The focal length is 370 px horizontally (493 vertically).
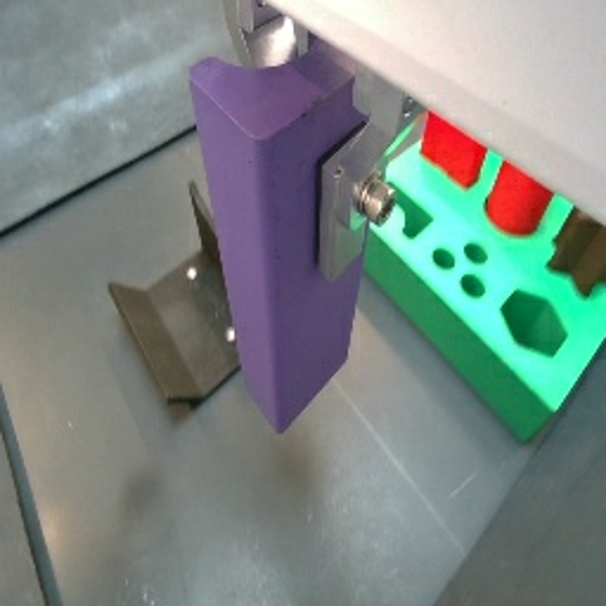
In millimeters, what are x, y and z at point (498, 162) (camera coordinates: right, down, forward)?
(223, -116, 404)

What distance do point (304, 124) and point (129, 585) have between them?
0.907 feet

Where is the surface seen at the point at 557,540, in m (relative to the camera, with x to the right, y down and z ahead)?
(0.169, 0.116, 0.237)

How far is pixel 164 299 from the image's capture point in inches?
14.83

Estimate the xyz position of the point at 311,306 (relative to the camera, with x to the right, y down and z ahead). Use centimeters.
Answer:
(0.7, 0.1, 17.4)

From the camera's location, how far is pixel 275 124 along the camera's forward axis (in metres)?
0.110

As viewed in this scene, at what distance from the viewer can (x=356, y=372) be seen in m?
0.343

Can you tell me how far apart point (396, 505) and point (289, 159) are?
244 mm

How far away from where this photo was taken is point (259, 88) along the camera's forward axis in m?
0.118

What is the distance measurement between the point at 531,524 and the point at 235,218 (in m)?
0.261

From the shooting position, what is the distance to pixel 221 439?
1.034 feet

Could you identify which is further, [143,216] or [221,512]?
[143,216]

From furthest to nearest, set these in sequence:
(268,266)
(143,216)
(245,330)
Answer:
(143,216) > (245,330) > (268,266)

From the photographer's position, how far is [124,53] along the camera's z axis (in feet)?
1.584

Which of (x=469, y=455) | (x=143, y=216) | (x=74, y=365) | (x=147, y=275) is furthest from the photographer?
(x=143, y=216)

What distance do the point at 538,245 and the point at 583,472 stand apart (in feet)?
0.518

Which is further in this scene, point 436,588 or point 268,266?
point 436,588

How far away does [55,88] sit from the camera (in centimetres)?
45.1

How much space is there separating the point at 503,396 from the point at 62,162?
0.521 metres

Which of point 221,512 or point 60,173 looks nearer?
point 221,512

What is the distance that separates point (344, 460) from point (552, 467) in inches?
6.21

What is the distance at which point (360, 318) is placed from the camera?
14.61 inches

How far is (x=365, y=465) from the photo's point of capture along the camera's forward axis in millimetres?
304
